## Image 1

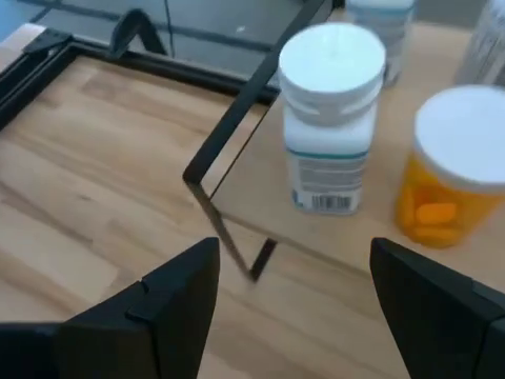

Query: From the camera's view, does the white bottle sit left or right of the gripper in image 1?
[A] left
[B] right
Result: [B] right
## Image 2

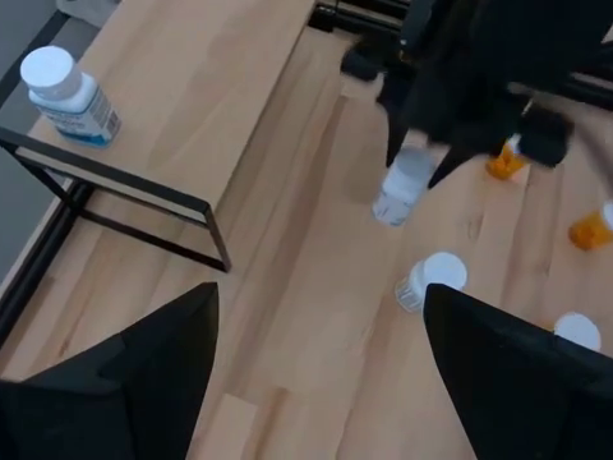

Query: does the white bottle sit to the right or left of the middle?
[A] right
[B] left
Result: [B] left
